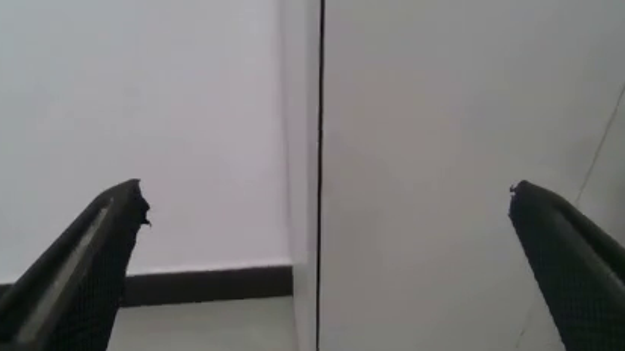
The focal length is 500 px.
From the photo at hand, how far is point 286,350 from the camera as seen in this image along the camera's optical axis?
2.205 feet

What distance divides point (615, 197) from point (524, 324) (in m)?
0.166

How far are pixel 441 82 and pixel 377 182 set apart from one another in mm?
86

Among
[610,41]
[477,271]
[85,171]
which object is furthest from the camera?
[85,171]

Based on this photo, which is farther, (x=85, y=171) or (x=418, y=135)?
(x=85, y=171)

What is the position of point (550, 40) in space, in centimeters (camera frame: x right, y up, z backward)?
(15.5, 8.8, -33.7)

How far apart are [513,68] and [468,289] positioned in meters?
0.217

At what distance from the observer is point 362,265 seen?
0.427m

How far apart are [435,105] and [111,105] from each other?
0.386m

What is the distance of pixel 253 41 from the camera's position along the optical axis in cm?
55.0

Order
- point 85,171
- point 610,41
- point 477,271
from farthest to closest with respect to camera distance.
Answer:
point 85,171, point 477,271, point 610,41

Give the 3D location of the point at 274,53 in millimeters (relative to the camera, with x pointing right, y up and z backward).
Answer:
(-44, 134, -557)

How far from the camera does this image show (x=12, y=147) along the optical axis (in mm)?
574

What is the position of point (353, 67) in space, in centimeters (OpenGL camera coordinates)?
(2.5, 6.9, -32.5)

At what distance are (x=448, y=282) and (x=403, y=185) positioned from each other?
0.129 metres

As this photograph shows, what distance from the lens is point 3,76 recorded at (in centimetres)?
53.3

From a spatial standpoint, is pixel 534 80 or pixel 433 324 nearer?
pixel 534 80

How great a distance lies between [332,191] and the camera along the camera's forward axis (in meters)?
0.376

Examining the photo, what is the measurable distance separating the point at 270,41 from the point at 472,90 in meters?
0.272

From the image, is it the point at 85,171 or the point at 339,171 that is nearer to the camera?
the point at 339,171

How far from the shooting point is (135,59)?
0.545 metres

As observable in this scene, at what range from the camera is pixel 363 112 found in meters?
0.344

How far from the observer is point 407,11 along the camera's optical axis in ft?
1.023
